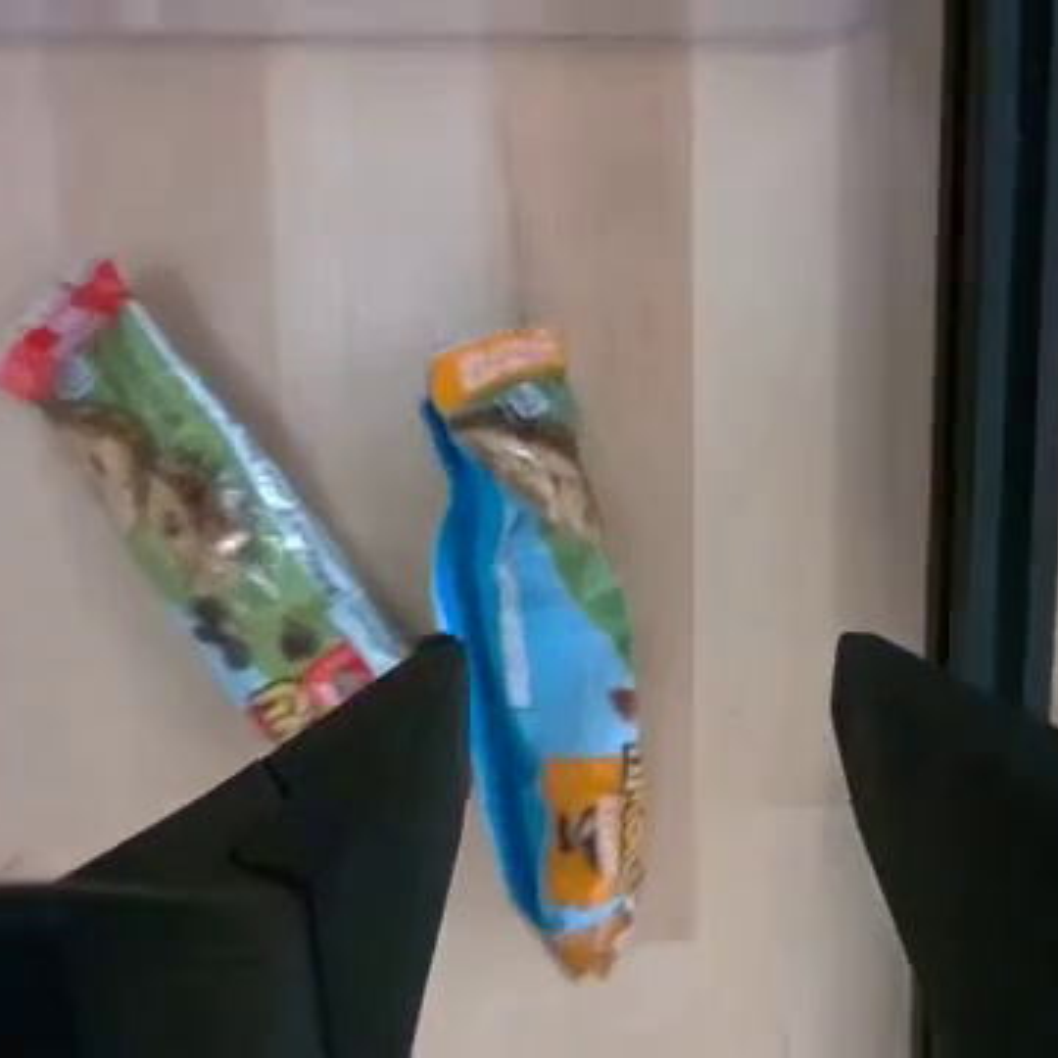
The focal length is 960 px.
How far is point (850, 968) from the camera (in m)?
0.227
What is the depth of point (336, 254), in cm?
20.1
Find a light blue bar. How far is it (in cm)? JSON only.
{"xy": [542, 677], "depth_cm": 19.2}
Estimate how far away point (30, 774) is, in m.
0.211
